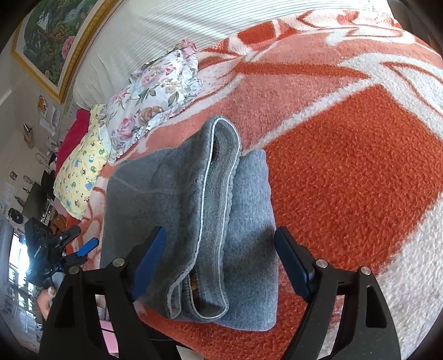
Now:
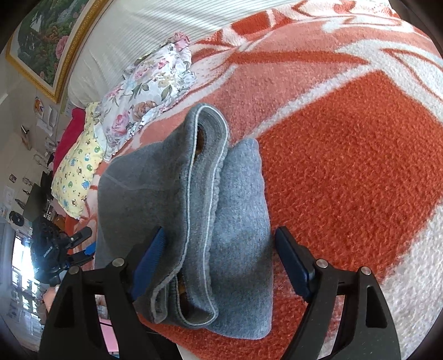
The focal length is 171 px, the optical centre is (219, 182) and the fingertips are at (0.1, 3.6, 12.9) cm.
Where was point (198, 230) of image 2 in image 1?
[213, 230]
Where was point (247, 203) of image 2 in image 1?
[257, 207]
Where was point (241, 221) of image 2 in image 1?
[251, 223]
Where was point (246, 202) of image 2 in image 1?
[255, 207]
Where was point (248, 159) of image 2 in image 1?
[258, 168]
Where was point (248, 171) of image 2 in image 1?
[258, 179]
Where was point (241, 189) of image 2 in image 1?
[252, 194]
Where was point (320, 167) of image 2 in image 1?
[321, 176]
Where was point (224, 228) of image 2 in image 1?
[236, 229]
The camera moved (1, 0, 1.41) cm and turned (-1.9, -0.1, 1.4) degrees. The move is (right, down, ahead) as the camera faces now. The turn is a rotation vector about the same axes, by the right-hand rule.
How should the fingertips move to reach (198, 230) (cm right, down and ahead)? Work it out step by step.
Match in image 1: (213, 230)
Lens distortion: too large to triangulate
Depth: about 10.7 cm
Right of the camera = (x - centre x) * depth / focal length = (198 - 219) * 10.7 / 171 = -1.3 cm
Down from the camera = (y - centre y) * depth / focal length = (230 - 182) * 10.7 / 171 = 3.0 cm
Offset = (right, down, depth) - fingertips = (-1.3, 3.0, 10.7) - (0.1, 3.6, 12.9) = (-1.4, -0.6, -2.2) cm
Would the fingertips close on that exact spot? maybe
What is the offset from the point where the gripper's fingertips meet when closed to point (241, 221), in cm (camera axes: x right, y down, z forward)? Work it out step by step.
Match in image 1: (251, 223)
Lens distortion: too large to triangulate
Depth: about 11.2 cm
Right of the camera = (x - centre x) * depth / focal length = (241 - 219) * 11.2 / 171 = 1.4 cm
Down from the camera = (y - centre y) * depth / focal length = (221 - 182) * 11.2 / 171 = 2.6 cm
Offset = (right, down, depth) - fingertips = (1.4, 2.6, 11.2) - (0.1, 3.6, 12.9) = (1.3, -1.0, -1.7) cm
Would the fingertips close on that exact spot? maybe
